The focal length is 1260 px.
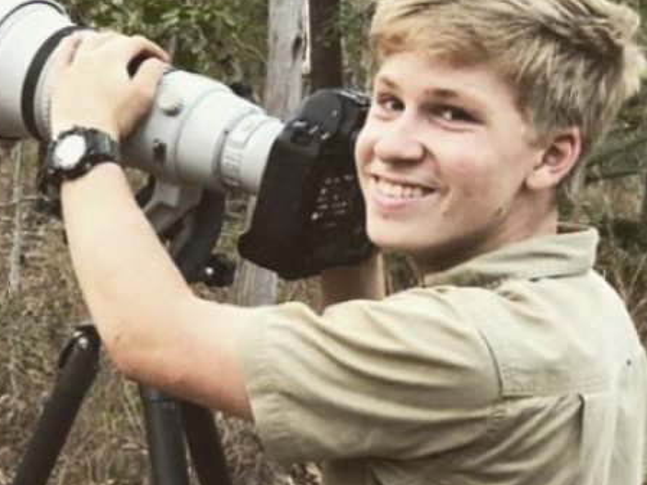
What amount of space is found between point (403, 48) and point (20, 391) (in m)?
3.41

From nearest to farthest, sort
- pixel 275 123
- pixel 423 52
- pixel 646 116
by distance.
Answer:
pixel 423 52
pixel 275 123
pixel 646 116

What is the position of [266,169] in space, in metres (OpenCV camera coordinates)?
(-0.07, -0.10, 1.65)

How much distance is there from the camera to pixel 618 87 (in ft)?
4.59

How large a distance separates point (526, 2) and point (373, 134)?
0.21 meters

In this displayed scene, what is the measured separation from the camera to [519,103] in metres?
1.33

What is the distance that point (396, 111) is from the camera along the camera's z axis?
139 centimetres

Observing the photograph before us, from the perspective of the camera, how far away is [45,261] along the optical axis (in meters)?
6.36

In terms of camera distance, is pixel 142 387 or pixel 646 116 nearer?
pixel 142 387

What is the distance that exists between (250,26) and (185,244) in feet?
26.2

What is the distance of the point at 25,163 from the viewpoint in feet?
22.7

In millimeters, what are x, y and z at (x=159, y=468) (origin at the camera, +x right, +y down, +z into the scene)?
(-231, 321, 1768)

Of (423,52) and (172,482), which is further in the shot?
(172,482)

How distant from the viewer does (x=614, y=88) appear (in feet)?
4.58

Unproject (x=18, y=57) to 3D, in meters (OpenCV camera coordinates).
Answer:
(-0.43, -0.26, 1.74)

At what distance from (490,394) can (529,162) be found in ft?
0.87

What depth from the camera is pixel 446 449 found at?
1.27 metres

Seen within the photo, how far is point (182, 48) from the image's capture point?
151 inches

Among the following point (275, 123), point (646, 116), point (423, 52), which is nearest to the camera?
point (423, 52)

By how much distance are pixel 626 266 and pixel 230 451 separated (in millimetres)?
3232

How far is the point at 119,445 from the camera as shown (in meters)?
4.11

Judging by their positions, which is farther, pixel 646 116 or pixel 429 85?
pixel 646 116

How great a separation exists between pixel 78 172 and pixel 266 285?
2.81 m
